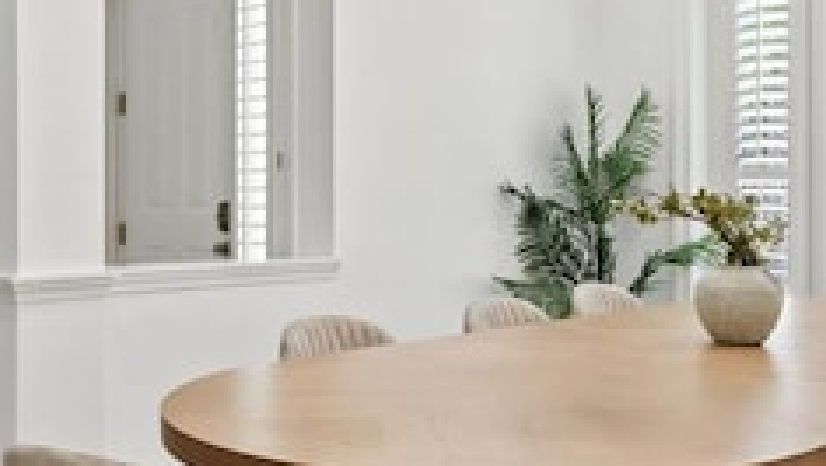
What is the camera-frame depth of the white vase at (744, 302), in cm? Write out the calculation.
Edges: (691, 302), (785, 302)
Real size parallel to the image plane ~ 23.0 cm
Size in pixels = 785 - 691 = 94 px
Focal length ~ 1090 px
Depth = focal length * real size / size in pixels = 1090 * 23.0 / 94 = 266.7 cm
